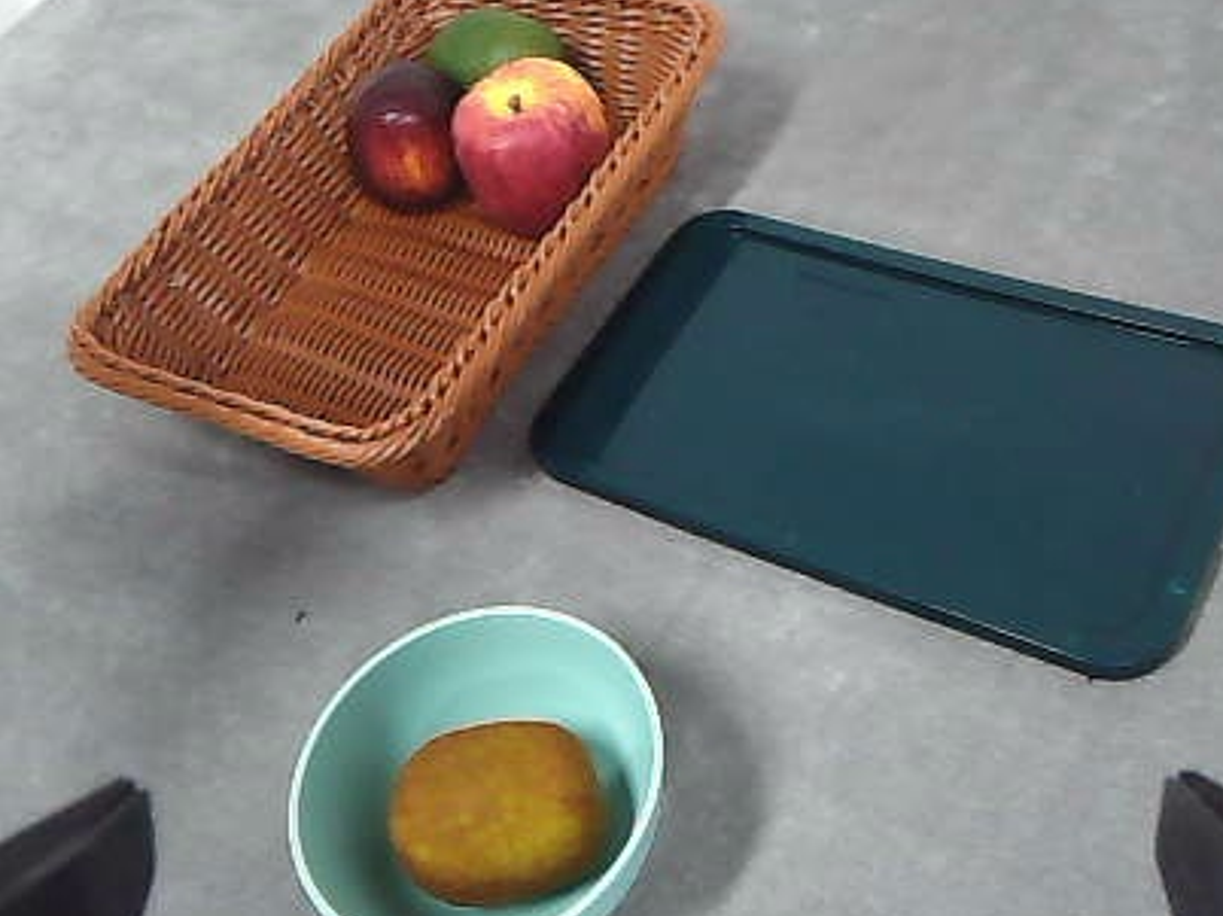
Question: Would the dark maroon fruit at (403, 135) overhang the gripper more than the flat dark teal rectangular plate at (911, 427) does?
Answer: No

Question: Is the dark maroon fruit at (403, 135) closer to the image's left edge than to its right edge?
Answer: Yes

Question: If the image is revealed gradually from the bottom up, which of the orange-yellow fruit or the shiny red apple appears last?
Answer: The shiny red apple

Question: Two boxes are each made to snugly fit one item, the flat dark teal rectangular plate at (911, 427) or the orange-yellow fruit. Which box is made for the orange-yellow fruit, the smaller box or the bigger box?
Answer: The smaller box

